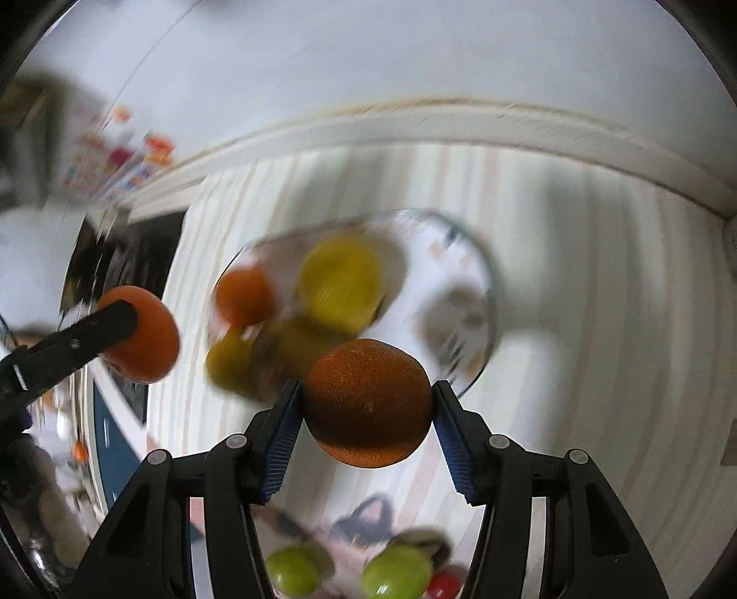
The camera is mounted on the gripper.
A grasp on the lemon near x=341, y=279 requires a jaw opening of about 2 in.
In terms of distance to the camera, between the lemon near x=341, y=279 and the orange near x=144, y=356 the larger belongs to the lemon.
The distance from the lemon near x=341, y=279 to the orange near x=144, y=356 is 5 in.
